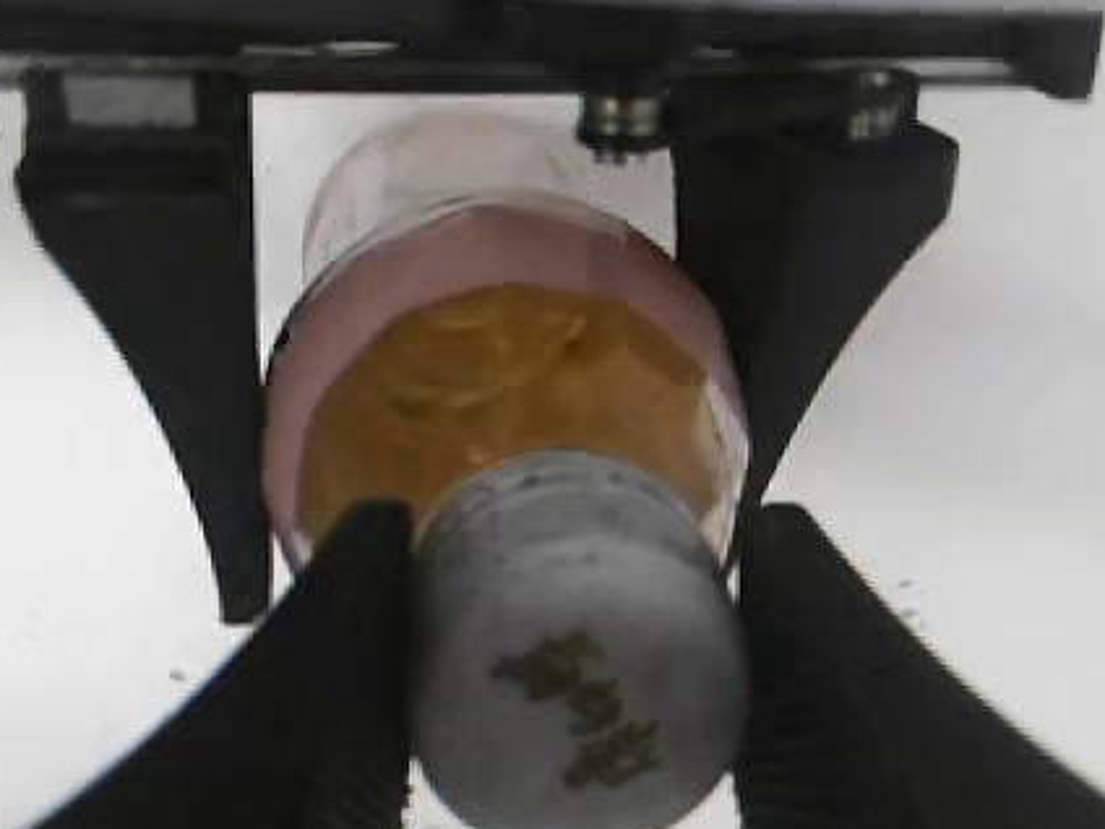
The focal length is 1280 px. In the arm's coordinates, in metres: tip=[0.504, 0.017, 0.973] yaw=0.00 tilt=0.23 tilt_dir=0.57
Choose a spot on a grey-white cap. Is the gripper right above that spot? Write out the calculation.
Grey-white cap: at (582, 679)
Where the gripper would land: (580, 606)
Offset right in the image ≈ -0.003 m
Offset up in the image ≈ 0.003 m
Image right, in the arm's axes = (cos(yaw), sin(yaw)) = (cos(0.00), sin(0.00)) = (1.000, 0.000)
Image up, in the arm's axes = (-sin(yaw), cos(yaw)) = (0.000, 1.000)
Move = offset right * image right + offset up * image up = -0.003 * (1.000, 0.000) + 0.003 * (0.000, 1.000) = (-0.003, 0.003) m
New position = tip + move = (0.504, 0.017) + (-0.003, 0.003) = (0.501, 0.020) m
Length of the move = sqrt((-0.003)^2 + 0.003^2) = 0.004 m
Lined up (within 0.02 m)? 0.004 < 0.02, so yes
